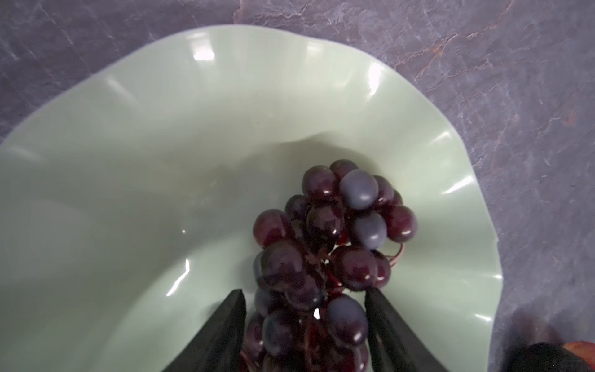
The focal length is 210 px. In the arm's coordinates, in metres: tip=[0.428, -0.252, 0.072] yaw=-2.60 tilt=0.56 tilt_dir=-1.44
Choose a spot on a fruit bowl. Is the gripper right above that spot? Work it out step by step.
Fruit bowl: at (211, 99)
Going straight down, the gripper lands at: (297, 304)
Error right in the picture ≈ -0.037 m
Error up in the picture ≈ 0.083 m
Picture right, in the arm's axes = (cos(yaw), sin(yaw)) = (cos(-2.60), sin(-2.60)) = (-0.857, -0.516)
Picture up, in the arm's axes = (-sin(yaw), cos(yaw)) = (0.516, -0.857)
Move = error right × picture right + error up × picture up = -0.037 × (-0.857, -0.516) + 0.083 × (0.516, -0.857) = (0.075, -0.052) m
Goal = tip + move = (0.428, -0.252) + (0.075, -0.052) = (0.503, -0.304) m
Distance to move = √(0.075² + (-0.052)²) = 0.091 m
Lined up (within 0.02 m)? 0.091 ≥ 0.02, so no
